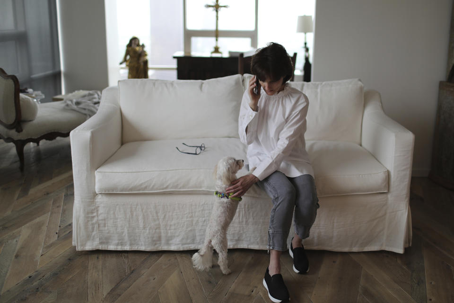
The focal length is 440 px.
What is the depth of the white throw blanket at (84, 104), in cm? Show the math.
Opposite edges: (63, 101), (100, 101)
True size ≈ 32.5 cm
Apparent size = 100 - 63 = 37 px
Depth = focal length * true size / apparent size = 440 * 32.5 / 37 = 386.5 cm
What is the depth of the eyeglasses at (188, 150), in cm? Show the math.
Opposite edges: (175, 147), (205, 148)
True size ≈ 16.5 cm
Apparent size = sqrt((205 - 175)^2 + (148 - 147)^2) = 30 px
Depth = focal length * true size / apparent size = 440 * 16.5 / 30 = 242.0 cm
